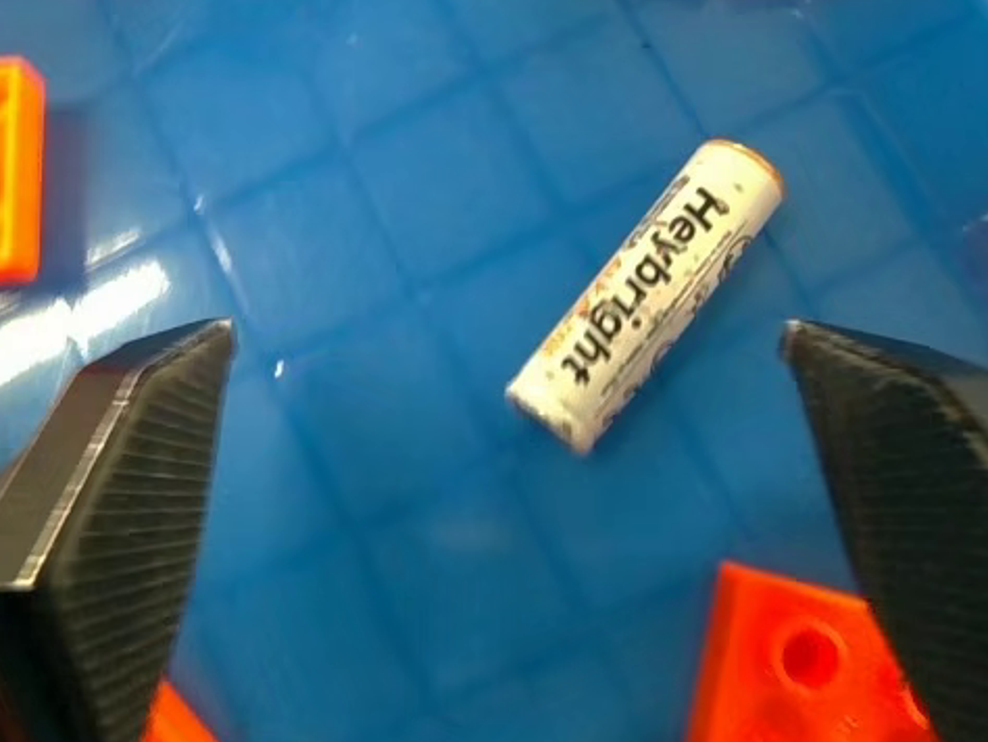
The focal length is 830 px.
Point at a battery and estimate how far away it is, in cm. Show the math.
Location: (718, 203)
Opposite edges: (544, 423), (759, 155)
Size in pixels = √((759 - 544)² + (423 - 155)²) = 344 px
Real size ≈ 5.1 cm
Depth = focal length × real size / size in pixels = 830 × 5.1 / 344 = 12.3 cm
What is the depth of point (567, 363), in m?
0.11
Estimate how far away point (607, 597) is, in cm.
11.8
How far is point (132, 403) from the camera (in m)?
0.07
